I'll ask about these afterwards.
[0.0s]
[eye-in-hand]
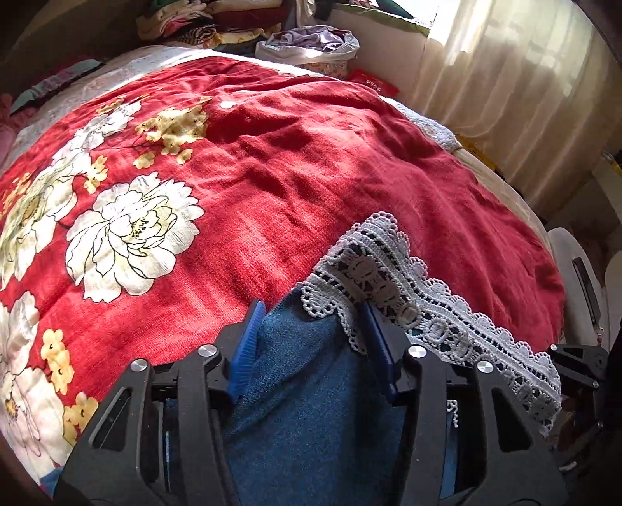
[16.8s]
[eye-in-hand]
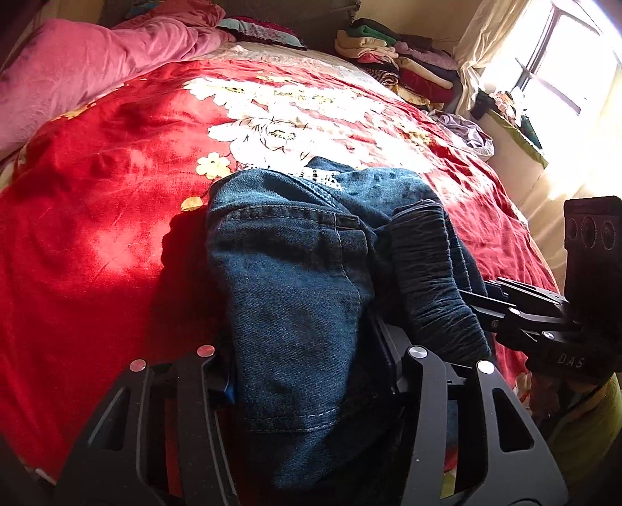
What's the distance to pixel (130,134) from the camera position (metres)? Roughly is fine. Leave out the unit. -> 0.17
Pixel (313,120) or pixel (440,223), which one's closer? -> pixel (440,223)
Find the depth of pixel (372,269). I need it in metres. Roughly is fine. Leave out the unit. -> 0.12
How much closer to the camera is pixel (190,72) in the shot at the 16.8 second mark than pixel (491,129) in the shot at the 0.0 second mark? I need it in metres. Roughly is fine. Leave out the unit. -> 0.53
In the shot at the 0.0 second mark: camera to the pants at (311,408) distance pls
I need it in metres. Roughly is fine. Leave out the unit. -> 0.08
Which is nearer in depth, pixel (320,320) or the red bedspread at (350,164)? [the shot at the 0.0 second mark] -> pixel (320,320)
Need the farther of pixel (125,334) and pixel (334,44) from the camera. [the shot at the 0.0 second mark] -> pixel (334,44)
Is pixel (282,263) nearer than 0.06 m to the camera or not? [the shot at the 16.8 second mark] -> No.
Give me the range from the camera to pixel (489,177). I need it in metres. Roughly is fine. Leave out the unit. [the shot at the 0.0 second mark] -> 0.25
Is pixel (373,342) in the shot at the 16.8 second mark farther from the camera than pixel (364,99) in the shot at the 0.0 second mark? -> No.
